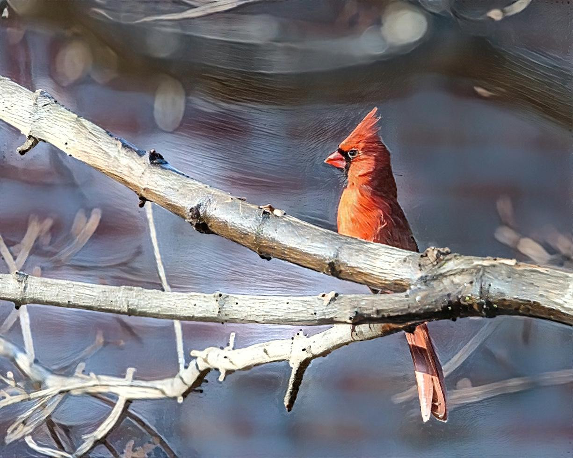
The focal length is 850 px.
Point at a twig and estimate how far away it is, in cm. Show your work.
Location: (164, 283)
Edges: (147, 205), (184, 368)
Size in the image = sqrt((184 - 147)^2 + (368 - 205)^2) = 167 px
Real size ≈ 11.8 cm
Distance from the camera = focal length * real size / size in the image = 850 * 11.8 / 167 = 60.1 cm
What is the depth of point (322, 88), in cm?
60.2
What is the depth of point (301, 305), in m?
0.51
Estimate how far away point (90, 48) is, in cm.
61.1
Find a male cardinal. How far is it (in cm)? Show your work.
Location: (388, 229)
Edges: (354, 129), (441, 419)
Size in the image = sqrt((441 - 354)^2 + (419 - 129)^2) = 303 px
Real size ≈ 21.0 cm
Distance from the camera = focal length * real size / size in the image = 850 * 21.0 / 303 = 58.9 cm
